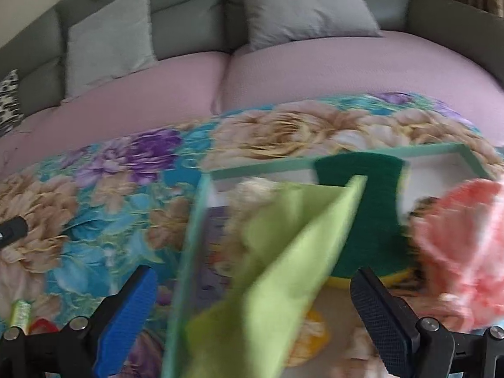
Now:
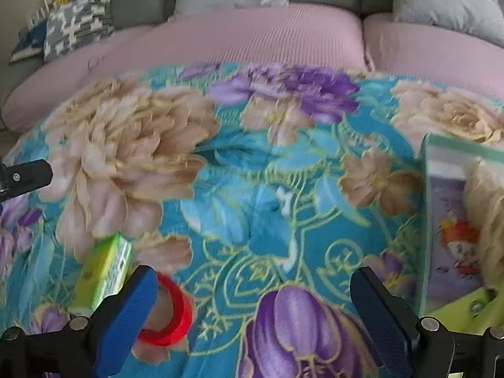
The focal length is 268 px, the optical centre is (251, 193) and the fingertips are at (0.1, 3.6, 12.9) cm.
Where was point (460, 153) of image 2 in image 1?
[240, 178]
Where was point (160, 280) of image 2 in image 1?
[45, 324]
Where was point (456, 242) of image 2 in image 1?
[224, 262]
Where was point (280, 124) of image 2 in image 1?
[115, 195]
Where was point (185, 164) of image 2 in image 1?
[56, 241]
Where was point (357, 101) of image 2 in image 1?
[176, 155]
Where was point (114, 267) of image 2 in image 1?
[19, 323]
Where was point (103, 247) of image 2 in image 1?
[13, 309]
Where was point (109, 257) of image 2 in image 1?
[14, 317]
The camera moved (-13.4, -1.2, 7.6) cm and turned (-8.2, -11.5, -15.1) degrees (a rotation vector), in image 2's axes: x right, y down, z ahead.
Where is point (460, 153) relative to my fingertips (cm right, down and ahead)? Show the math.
Match in image 1: (240, 178)
Lens distortion: too large to triangulate
Depth: about 18.8 cm
Right of the camera: about 19.2 cm
Down from the camera: about -3.7 cm
From the fingertips = (right, down, depth) - fingertips = (19.2, -3.7, 18.8) - (0.1, 3.6, 12.9) = (19.1, -7.3, 5.9) cm
Between the fingers? no
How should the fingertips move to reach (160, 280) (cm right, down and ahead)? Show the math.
Match in image 1: (45, 324)
Lens distortion: too large to triangulate
Depth: about 17.4 cm
Right of the camera: about -6.4 cm
Down from the camera: about 6.1 cm
From the fingertips = (right, down, depth) - fingertips = (-6.4, 6.1, 17.4) - (0.1, 3.6, 12.9) = (-6.5, 2.5, 4.5) cm
Between the fingers? no
